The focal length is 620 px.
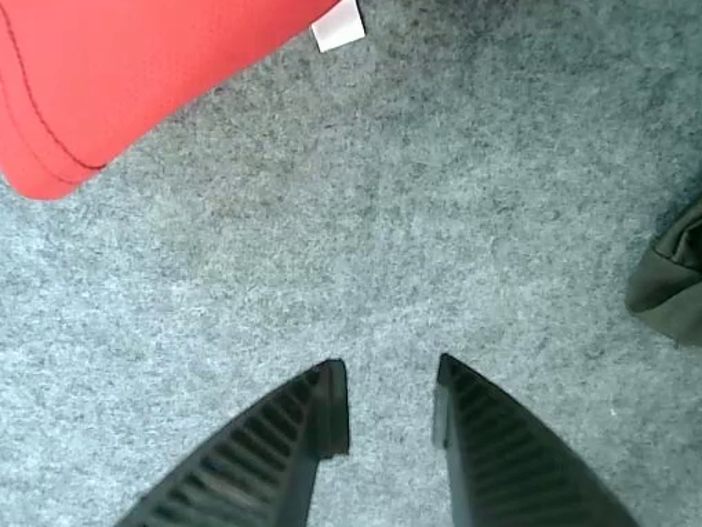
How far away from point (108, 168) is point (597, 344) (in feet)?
0.567

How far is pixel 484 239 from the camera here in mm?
202

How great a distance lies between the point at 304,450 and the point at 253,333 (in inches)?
4.44

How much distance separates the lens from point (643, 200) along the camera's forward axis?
7.71 inches

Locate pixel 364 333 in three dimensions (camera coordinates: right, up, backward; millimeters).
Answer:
(5, -24, -216)

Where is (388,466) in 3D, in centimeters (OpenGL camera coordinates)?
(1.4, -7.7, -23.5)

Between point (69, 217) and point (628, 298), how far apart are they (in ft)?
0.609

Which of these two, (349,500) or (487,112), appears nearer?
(487,112)

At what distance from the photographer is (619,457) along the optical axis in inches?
9.10

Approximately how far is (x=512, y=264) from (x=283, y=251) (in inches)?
3.00

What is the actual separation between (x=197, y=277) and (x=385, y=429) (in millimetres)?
88

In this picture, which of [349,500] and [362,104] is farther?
[349,500]

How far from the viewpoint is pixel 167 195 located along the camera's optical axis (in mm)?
201

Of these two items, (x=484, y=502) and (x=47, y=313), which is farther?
(x=47, y=313)

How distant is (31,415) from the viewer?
233 mm

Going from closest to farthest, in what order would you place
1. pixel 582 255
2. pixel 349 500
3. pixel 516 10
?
pixel 516 10 → pixel 582 255 → pixel 349 500

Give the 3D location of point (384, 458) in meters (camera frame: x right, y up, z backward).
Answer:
(0.013, -0.074, -0.234)

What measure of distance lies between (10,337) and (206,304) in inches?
2.73

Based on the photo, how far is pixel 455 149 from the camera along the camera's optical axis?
0.631 ft

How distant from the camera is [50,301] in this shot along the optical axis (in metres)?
0.216

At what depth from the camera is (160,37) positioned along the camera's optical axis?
134 mm

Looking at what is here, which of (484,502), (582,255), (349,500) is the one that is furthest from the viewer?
(349,500)

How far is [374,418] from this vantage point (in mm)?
228
